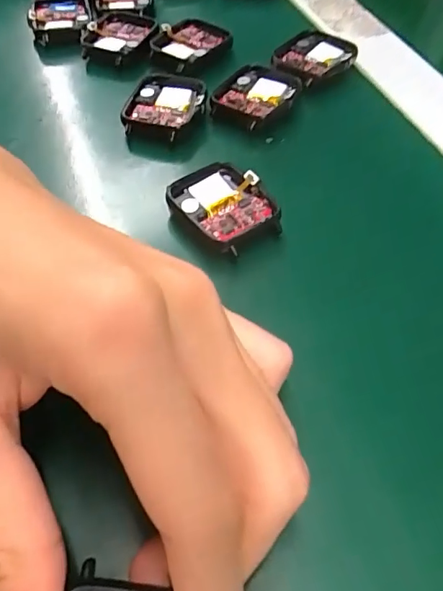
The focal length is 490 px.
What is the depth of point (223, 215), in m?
0.20
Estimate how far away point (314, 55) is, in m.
0.27
